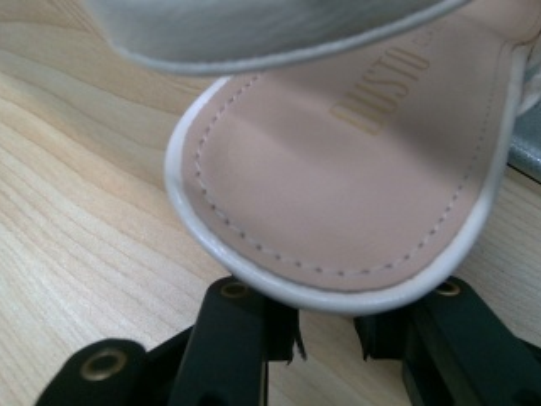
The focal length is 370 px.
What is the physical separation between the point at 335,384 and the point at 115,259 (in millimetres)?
87

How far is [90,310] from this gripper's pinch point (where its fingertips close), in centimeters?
8.5

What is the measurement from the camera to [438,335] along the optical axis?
61mm

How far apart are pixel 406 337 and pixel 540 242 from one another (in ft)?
0.255

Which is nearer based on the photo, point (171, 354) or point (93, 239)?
point (171, 354)

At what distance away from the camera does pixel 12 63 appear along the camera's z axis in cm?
16.8

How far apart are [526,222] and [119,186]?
0.148 m

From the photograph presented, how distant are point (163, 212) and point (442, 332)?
10.5 centimetres

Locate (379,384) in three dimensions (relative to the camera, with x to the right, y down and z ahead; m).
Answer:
(0.034, 0.057, 0.112)

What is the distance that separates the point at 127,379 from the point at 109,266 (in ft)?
0.282

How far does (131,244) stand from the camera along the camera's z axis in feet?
0.446

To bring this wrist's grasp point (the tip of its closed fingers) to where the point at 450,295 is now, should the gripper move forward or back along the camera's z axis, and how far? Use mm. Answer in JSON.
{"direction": "back", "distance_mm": 41}

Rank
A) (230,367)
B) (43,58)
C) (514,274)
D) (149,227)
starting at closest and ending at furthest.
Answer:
(230,367), (514,274), (149,227), (43,58)

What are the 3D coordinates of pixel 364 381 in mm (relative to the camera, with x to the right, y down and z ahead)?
(30, 56, 113)

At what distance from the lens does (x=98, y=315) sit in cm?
13.0

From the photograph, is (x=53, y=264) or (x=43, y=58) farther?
(x=43, y=58)

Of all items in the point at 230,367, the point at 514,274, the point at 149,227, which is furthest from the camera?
the point at 149,227

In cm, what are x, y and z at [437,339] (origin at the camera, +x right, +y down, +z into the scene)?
(2.9, 2.3, 6.1)

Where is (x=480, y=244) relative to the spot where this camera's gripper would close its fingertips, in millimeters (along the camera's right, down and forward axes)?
(57, 5, 9)

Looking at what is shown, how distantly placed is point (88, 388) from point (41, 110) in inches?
5.54

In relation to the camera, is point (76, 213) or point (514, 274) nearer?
point (514, 274)

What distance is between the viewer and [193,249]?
133 mm

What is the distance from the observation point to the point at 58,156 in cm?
15.1

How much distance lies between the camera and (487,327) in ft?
0.199

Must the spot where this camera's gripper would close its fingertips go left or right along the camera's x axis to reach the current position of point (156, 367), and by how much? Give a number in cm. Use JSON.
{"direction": "left", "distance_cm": 3.4}

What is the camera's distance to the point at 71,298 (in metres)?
0.133

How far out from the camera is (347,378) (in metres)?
0.114
